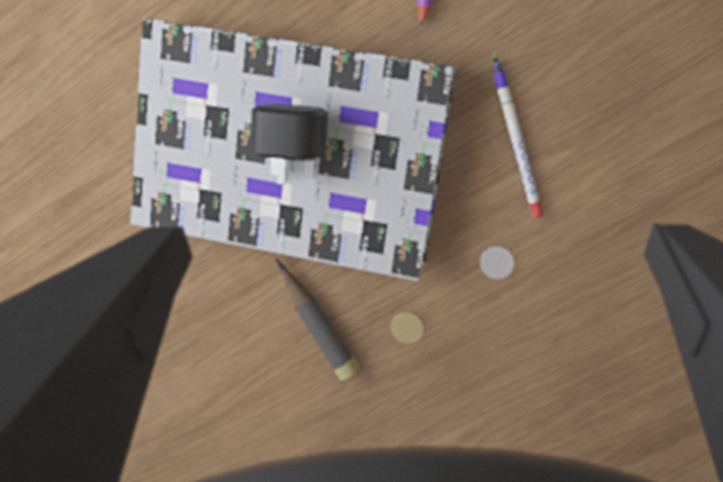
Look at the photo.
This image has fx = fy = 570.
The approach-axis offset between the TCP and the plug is 19 cm.
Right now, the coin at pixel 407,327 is 31 cm from the gripper tips.
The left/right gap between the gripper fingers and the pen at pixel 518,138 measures 6 cm right.
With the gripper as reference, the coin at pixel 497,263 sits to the right.
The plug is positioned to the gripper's left.
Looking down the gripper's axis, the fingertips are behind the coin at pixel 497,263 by 19 cm.
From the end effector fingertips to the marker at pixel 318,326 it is 31 cm.
